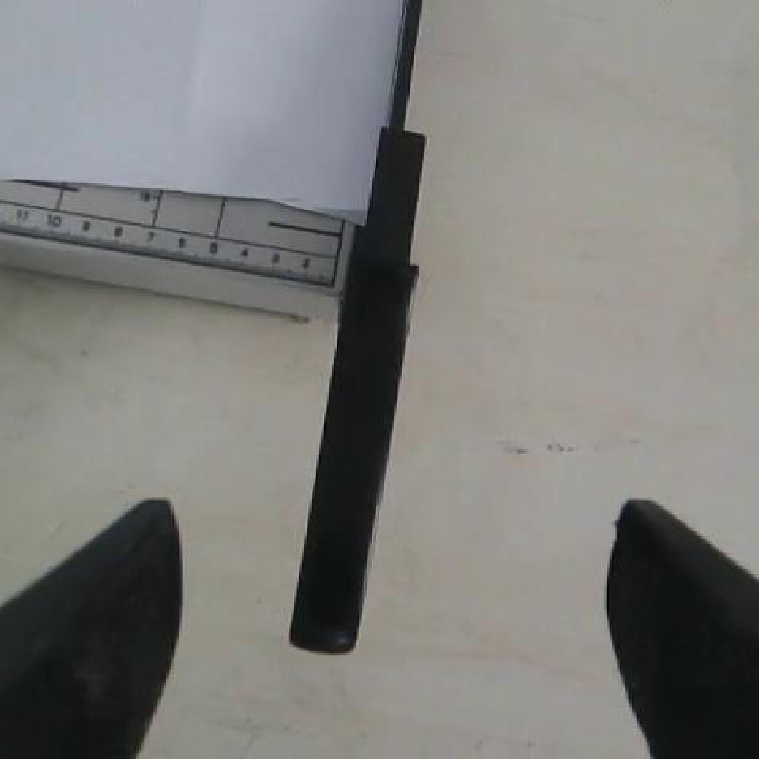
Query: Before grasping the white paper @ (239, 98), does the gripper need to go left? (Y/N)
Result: Y.
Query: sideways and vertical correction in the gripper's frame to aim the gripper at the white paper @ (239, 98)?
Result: Left 5.2 centimetres, up 6.0 centimetres.
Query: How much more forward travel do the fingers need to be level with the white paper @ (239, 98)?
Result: About 17.5 centimetres.
